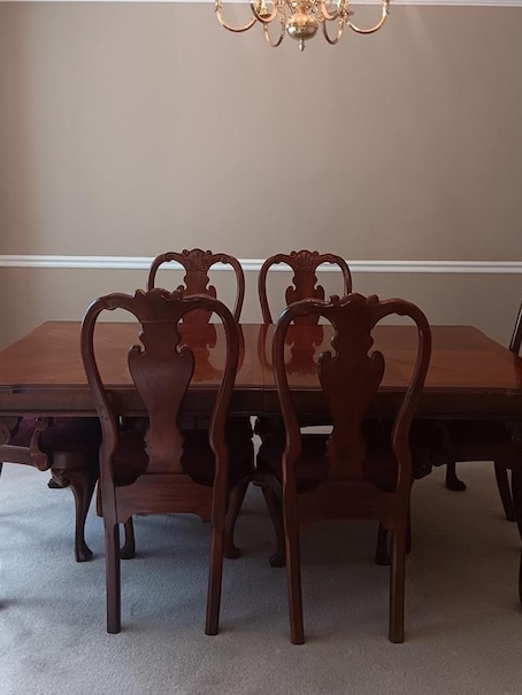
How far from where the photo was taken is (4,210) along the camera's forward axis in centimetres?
417

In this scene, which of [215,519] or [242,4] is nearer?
[215,519]

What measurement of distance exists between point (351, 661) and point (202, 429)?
0.82 metres

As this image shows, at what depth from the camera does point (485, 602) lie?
2285mm

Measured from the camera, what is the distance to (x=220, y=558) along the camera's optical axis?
2.10 m

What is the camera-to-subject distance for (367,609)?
7.41 feet

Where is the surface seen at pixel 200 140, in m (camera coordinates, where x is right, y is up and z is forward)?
(-0.34, 1.18, 4.07)

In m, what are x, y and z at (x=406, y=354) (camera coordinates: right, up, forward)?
(0.51, -0.02, 2.51)

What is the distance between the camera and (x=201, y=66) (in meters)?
3.99

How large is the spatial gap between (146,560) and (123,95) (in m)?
2.65

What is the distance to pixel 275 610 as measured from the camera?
88.6 inches

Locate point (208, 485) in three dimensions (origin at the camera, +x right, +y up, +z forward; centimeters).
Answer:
(-15, -41, 211)

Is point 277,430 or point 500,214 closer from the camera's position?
point 277,430

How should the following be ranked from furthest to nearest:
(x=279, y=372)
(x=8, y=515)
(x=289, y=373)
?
1. (x=8, y=515)
2. (x=289, y=373)
3. (x=279, y=372)

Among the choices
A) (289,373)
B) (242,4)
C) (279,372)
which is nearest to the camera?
(279,372)

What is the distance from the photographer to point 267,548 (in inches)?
104

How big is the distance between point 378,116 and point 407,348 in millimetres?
1935

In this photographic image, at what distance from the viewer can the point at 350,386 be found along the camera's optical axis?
76.1 inches

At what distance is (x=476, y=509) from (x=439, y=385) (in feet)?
3.55

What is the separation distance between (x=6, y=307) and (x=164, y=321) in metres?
2.65

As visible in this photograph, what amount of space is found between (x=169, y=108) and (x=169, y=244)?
764mm

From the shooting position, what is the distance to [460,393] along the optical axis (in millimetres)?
2074

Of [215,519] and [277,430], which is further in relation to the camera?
[277,430]
